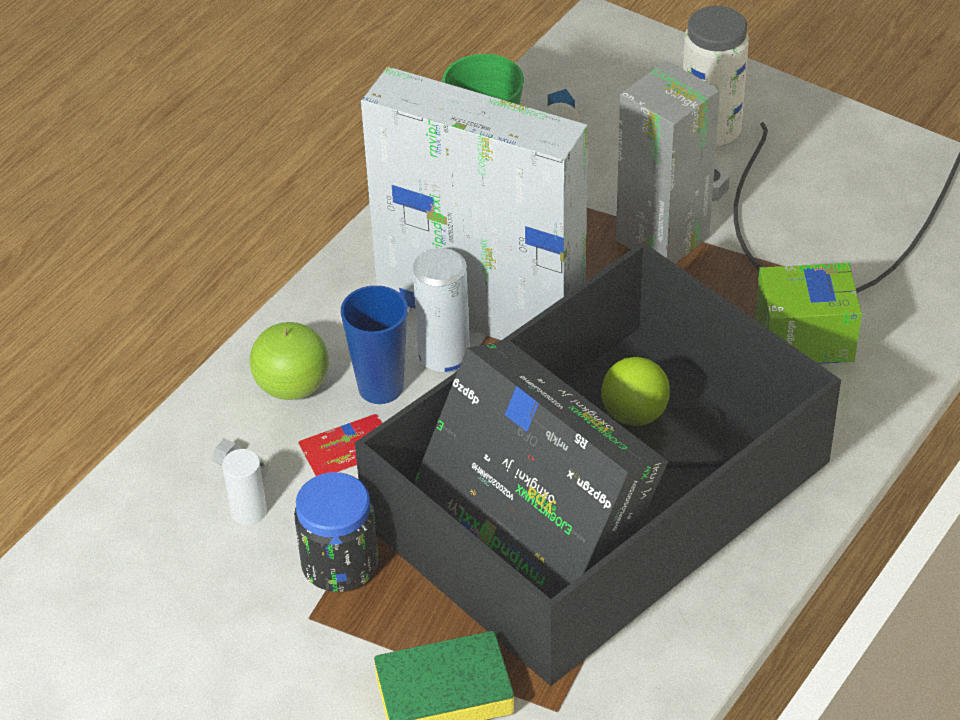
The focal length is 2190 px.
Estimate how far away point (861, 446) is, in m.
2.159
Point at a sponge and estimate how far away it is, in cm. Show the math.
Location: (446, 680)
Edge pixels: (381, 697), (506, 671)
Apparent span = √((506 − 381)² + (697 − 671)²) = 128 px
True span ≈ 11.4 cm
Depth = focal length × true span / apparent span = 2190 × 11.4 / 128 = 195.0 cm
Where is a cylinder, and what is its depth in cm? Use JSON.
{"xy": [244, 486], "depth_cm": 206.8}
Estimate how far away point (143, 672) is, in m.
1.998
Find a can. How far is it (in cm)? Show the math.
Location: (441, 308)
Edge pixels: (416, 311), (467, 309)
Apparent span = √((467 − 416)² + (311 − 309)²) = 51 px
True span ≈ 5.1 cm
Depth = focal length × true span / apparent span = 2190 × 5.1 / 51 = 219.0 cm
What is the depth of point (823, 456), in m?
2.125
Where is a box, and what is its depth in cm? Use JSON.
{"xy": [812, 309], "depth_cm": 218.4}
